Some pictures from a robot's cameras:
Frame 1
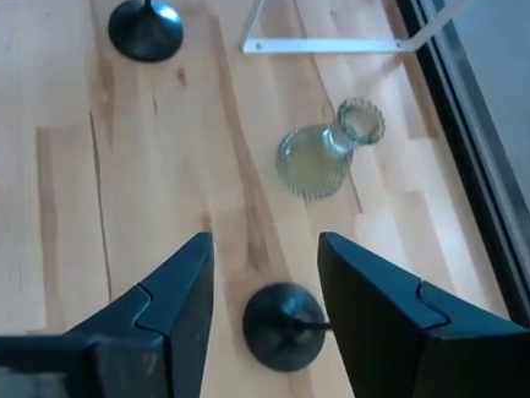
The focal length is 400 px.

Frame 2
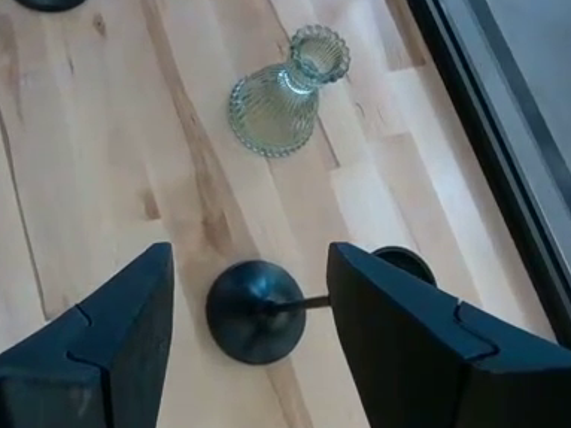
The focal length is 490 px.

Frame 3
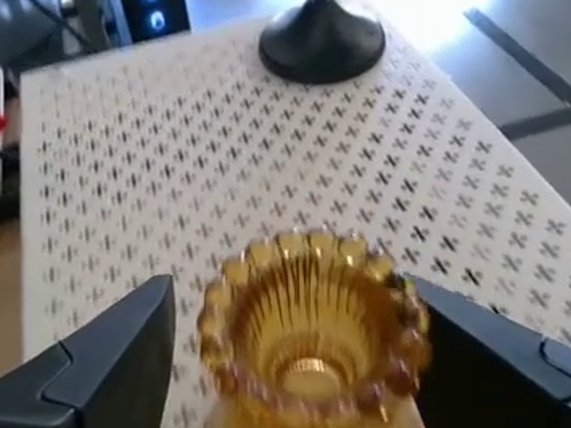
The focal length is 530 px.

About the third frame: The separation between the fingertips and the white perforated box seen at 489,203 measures 131 millimeters.
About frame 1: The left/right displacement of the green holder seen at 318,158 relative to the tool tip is 58 millimeters right.
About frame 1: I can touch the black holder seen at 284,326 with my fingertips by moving 26 millimeters right, 152 millimeters down and 153 millimeters forward.
